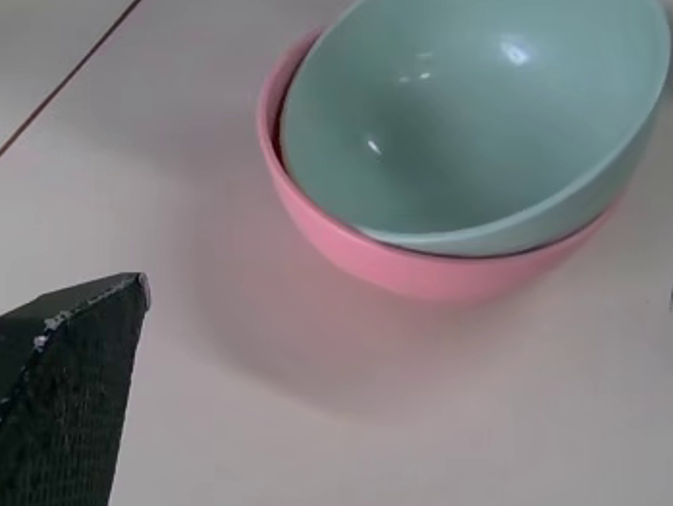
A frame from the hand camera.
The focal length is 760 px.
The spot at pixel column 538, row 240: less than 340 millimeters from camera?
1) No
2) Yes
2
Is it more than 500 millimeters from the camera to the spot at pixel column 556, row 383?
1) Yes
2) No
2
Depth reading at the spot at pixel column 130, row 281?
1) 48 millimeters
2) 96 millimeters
2
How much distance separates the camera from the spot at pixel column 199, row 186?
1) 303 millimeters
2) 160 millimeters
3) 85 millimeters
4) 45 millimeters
1
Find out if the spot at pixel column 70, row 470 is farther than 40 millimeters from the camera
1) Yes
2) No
1
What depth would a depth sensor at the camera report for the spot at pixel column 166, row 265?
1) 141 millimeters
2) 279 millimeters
2
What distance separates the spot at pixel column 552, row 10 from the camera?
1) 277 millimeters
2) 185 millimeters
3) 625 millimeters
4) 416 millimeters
1
